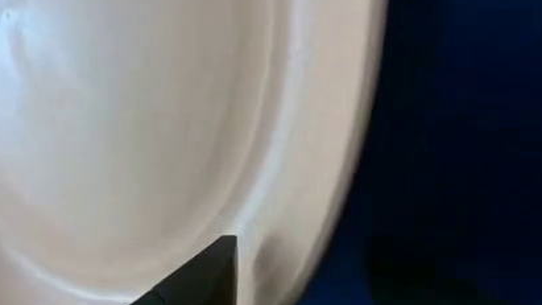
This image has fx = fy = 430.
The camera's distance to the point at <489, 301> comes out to 0.069m.
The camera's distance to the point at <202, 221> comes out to 0.122m.
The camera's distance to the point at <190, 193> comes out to 0.123m.
